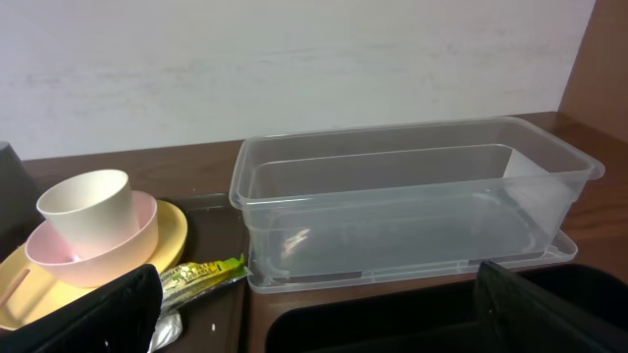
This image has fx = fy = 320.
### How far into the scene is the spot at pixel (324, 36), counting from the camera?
54.1 centimetres

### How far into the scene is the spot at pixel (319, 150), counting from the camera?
37.0 centimetres

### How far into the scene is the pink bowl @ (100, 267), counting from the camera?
28.8 centimetres

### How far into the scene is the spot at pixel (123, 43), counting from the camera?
52.1 centimetres

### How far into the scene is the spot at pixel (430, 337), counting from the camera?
25.2 centimetres

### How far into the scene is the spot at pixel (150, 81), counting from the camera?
55.4 centimetres

